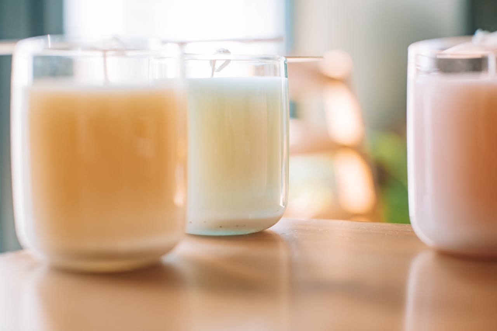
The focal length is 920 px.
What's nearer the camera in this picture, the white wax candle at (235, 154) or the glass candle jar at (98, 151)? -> glass candle jar
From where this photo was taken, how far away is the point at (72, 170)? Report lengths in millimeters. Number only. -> 379
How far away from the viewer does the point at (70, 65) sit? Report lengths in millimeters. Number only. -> 383
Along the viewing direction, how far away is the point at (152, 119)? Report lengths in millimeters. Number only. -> 385
